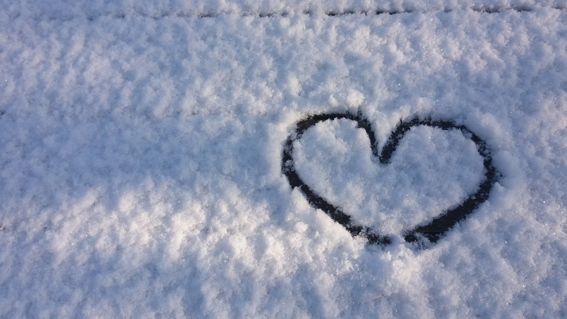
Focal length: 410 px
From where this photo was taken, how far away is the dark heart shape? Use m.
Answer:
0.384 m or so.
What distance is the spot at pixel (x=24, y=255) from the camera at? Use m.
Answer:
Close to 0.367 m.
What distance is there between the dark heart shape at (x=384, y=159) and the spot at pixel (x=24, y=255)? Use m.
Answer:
Looks like 0.341 m.
